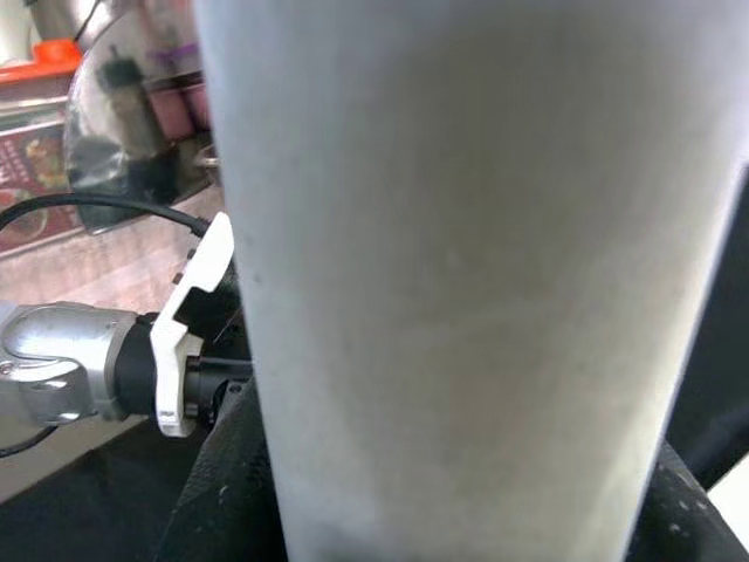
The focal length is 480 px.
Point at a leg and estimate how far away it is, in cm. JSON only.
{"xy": [468, 256], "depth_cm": 4.9}
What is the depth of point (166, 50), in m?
0.886
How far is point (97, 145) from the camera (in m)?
0.801
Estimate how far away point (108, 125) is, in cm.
81.1
